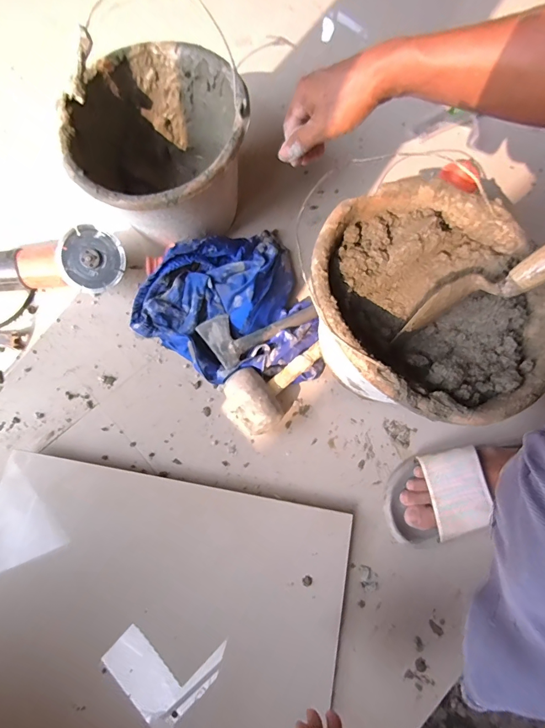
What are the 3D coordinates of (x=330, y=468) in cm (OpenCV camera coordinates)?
(8.5, 15.2, 56.0)

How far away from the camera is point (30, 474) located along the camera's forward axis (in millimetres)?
533

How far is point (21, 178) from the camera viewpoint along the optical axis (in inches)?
28.95

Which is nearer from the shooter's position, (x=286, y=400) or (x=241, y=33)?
(x=286, y=400)

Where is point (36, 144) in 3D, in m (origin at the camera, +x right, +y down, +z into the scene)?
(-0.461, -0.428, 0.747)

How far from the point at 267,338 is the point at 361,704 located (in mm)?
488

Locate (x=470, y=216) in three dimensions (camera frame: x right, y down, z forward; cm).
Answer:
(23.3, -17.4, 45.0)

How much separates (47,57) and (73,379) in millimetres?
726

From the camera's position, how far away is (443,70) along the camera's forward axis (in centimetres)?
31.0

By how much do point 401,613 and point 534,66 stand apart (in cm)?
58.4

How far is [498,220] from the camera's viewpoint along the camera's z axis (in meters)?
0.436

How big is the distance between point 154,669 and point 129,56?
2.760 feet

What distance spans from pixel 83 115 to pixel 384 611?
79.3 cm

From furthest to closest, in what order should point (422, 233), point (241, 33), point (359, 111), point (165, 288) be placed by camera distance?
point (241, 33), point (165, 288), point (422, 233), point (359, 111)

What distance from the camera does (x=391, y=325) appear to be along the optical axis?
0.479 m

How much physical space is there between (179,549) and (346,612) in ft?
0.766

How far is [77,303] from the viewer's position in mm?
647

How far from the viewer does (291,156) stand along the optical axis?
411mm

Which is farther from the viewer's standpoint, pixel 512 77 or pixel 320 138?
pixel 320 138

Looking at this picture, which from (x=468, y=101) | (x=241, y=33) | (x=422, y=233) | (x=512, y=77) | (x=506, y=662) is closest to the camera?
(x=506, y=662)

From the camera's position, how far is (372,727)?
1.516ft

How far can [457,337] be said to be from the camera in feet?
1.521

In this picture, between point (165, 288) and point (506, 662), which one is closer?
point (506, 662)
